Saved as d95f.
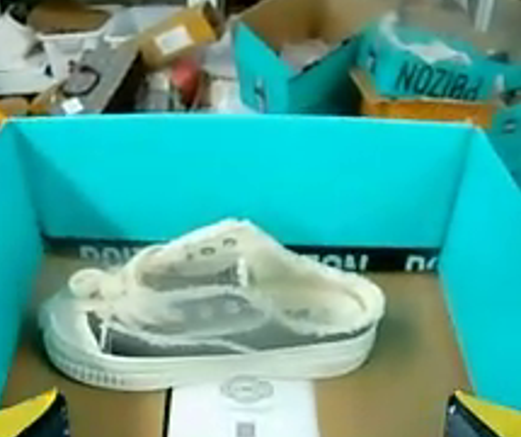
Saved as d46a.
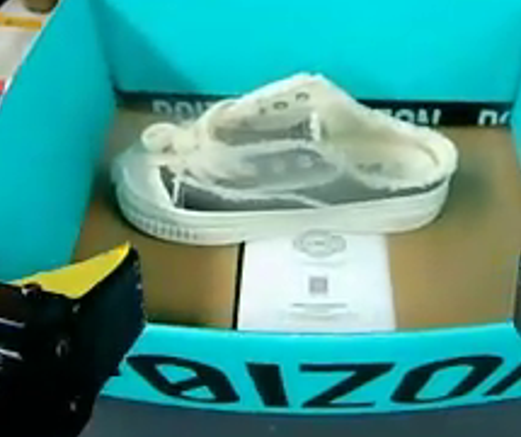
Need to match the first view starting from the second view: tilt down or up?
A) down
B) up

B

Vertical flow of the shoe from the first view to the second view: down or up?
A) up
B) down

A

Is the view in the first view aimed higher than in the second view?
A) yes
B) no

A

